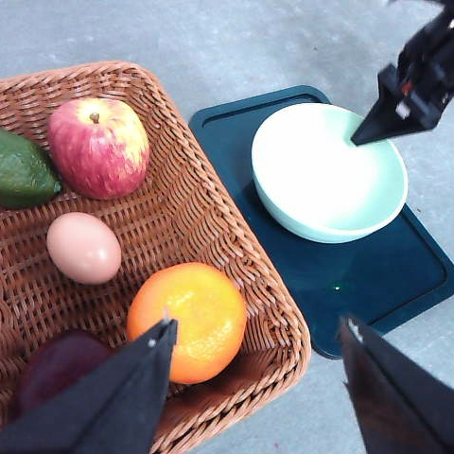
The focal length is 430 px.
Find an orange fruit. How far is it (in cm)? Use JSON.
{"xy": [199, 297], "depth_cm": 27.0}
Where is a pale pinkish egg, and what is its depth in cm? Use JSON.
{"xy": [83, 246], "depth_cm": 29.2}
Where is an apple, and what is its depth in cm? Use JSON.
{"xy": [97, 137], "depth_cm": 30.1}
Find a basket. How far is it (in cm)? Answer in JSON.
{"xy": [11, 300], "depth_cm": 30.1}
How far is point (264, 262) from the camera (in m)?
0.303
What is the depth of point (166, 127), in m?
0.353
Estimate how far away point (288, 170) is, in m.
0.414
